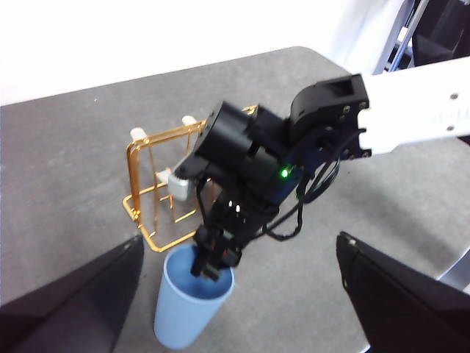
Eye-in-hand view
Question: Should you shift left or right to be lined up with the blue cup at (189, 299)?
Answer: The answer is left.

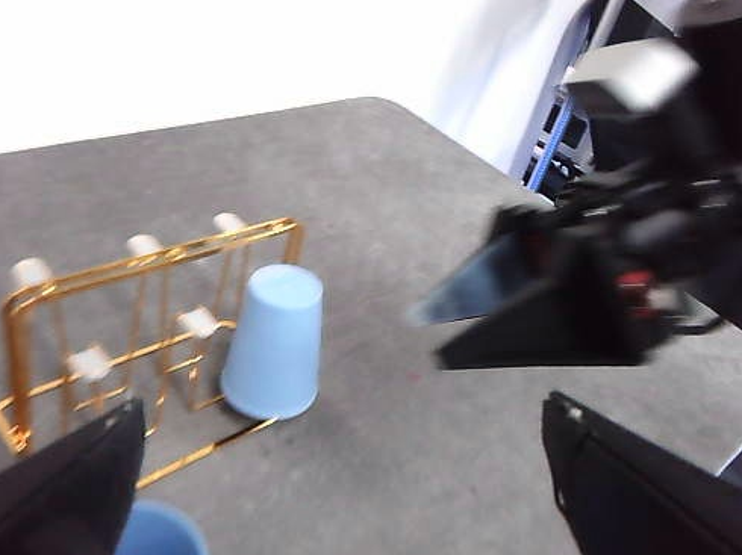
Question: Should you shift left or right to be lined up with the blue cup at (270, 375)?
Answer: The answer is left.

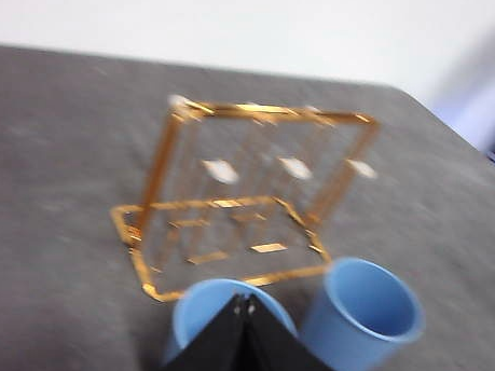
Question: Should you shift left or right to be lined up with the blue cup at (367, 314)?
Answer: The answer is right.

